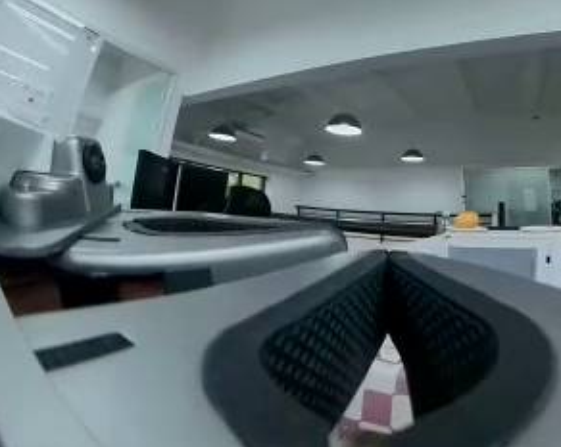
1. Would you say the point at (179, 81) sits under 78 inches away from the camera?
no
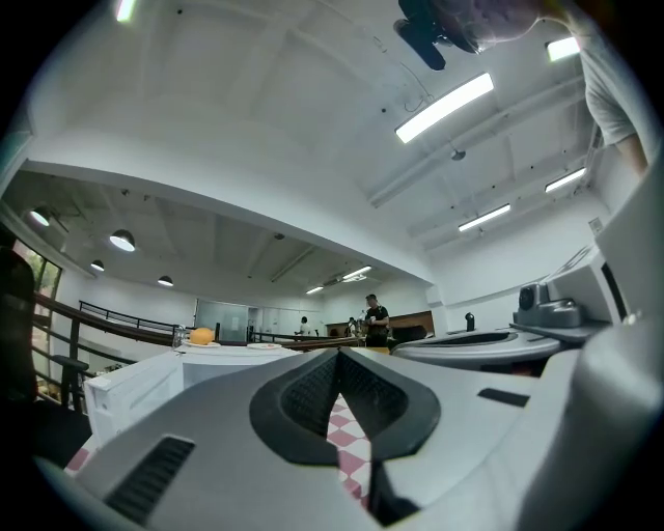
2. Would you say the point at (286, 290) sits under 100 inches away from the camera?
no
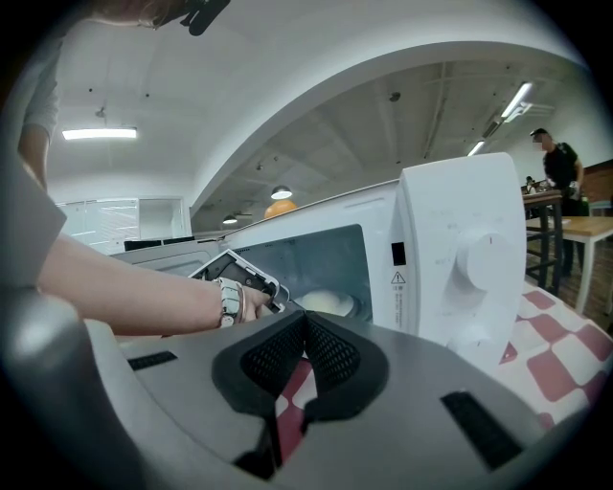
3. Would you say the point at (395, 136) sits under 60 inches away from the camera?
no
